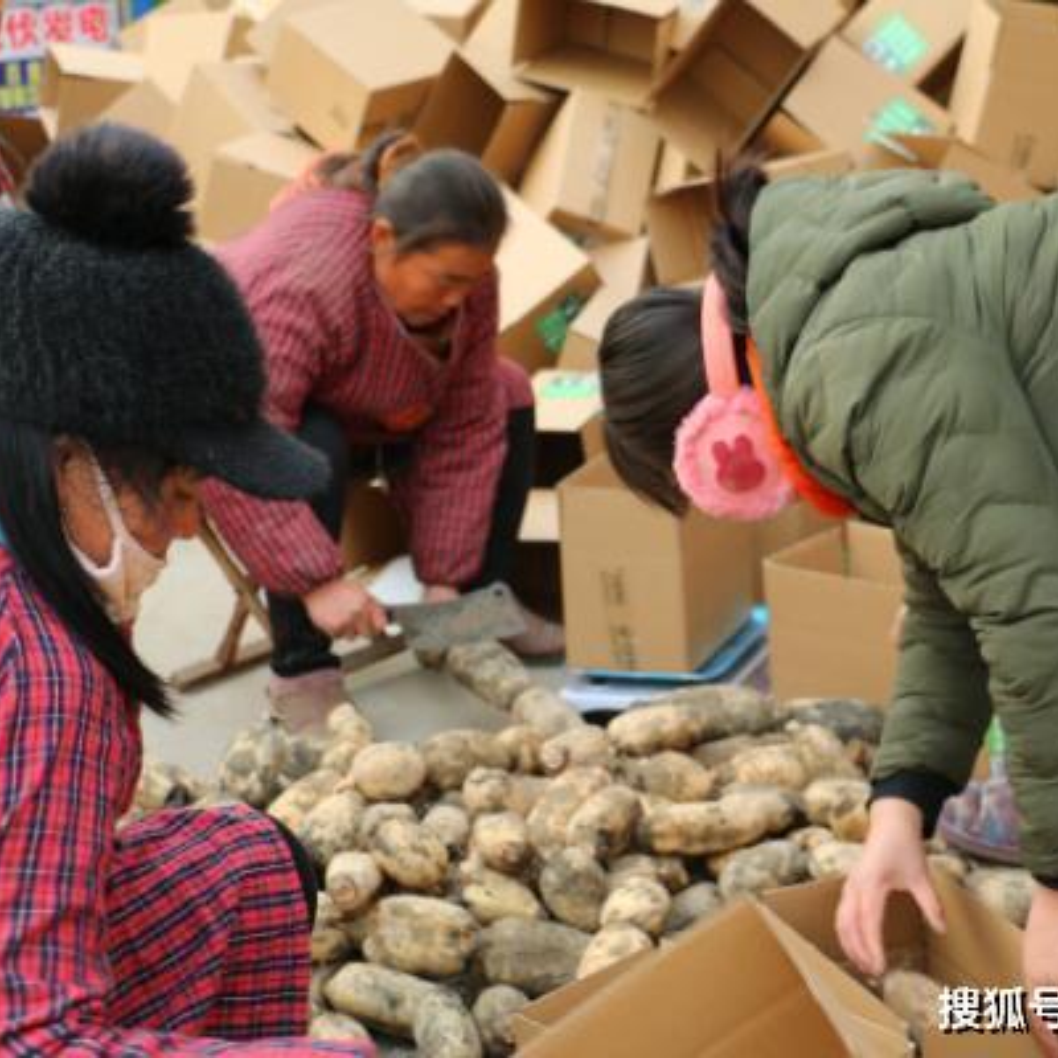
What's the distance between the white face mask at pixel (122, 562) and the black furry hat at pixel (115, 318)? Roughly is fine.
Estimated: 0.2 m.
